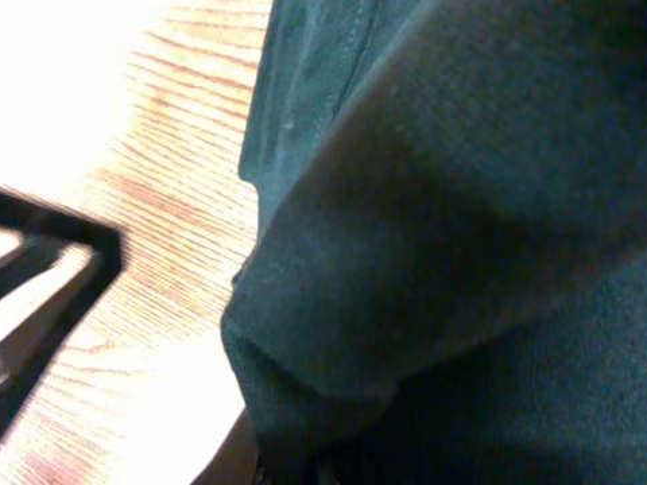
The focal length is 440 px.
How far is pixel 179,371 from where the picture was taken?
22.0 cm

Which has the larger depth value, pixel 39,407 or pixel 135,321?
pixel 39,407

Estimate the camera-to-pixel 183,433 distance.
22.5 cm

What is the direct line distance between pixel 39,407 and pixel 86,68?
21.1 cm

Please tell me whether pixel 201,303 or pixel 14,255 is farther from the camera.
pixel 201,303

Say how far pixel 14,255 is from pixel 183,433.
13.3 cm

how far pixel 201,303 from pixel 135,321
4.6 cm

